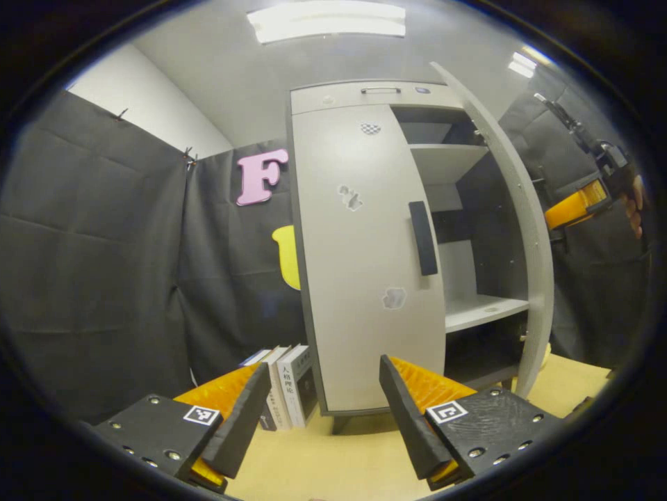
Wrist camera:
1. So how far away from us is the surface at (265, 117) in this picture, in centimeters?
In camera coordinates, the surface at (265, 117) has a depth of 200.8 centimeters.
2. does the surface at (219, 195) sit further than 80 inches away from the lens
no
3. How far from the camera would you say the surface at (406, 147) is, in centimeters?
The surface at (406, 147) has a depth from the camera of 41.8 centimeters.
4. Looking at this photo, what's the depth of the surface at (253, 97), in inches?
Along the camera's viewing axis, the surface at (253, 97) is 64.4 inches out.
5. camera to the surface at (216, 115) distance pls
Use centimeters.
The range from the camera to the surface at (216, 115) is 175.3 centimeters.
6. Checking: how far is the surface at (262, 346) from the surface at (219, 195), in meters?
The distance separating the surface at (262, 346) and the surface at (219, 195) is roughly 0.879 meters.
